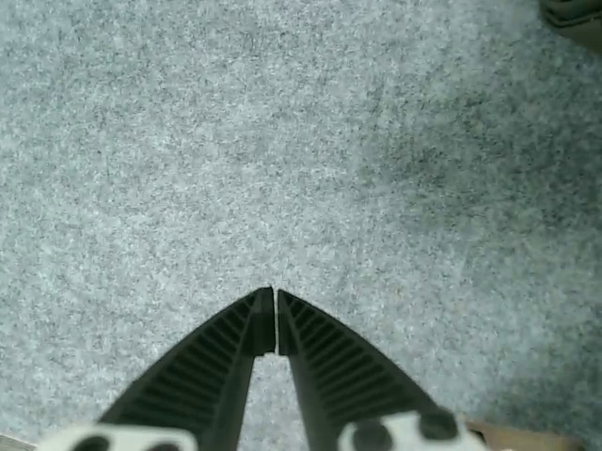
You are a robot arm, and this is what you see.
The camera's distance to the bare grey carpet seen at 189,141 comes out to 19.1 cm.
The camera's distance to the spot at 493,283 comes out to 19.6 cm.
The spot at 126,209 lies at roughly 20.2 cm from the camera.
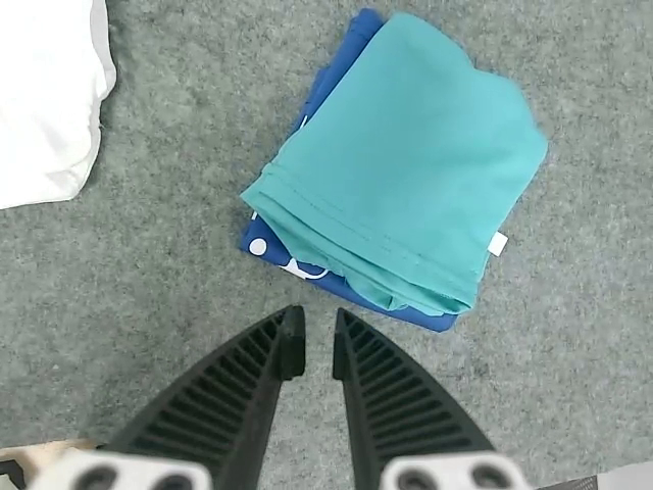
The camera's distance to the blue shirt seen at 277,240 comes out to 27.4 cm.
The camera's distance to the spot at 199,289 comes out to 27.8 cm.
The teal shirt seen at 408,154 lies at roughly 27.8 cm from the camera.
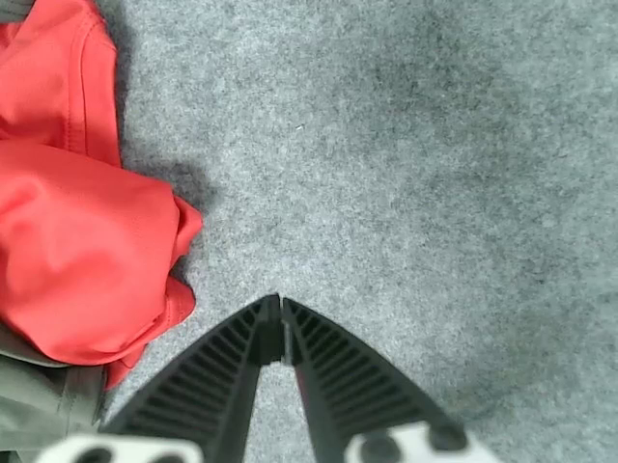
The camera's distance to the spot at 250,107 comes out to 20.4 cm.
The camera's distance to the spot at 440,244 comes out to 22.6 cm.
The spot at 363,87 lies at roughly 20.0 cm from the camera.
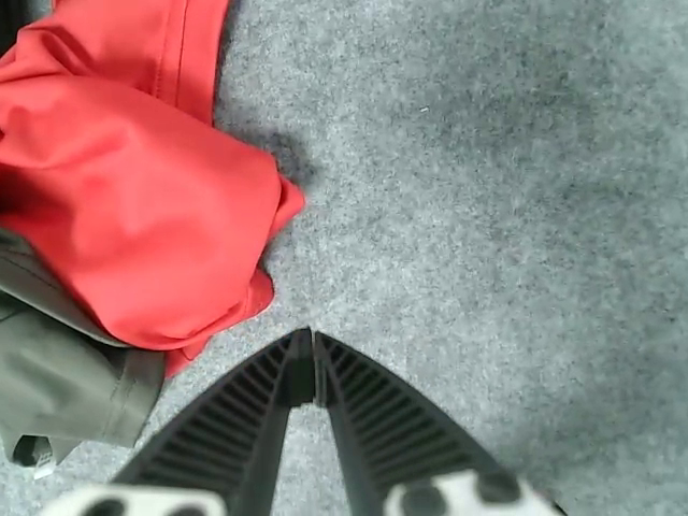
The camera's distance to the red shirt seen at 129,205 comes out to 17.2 cm.
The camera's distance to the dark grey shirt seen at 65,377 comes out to 18.2 cm.
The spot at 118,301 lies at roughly 17.5 cm from the camera.
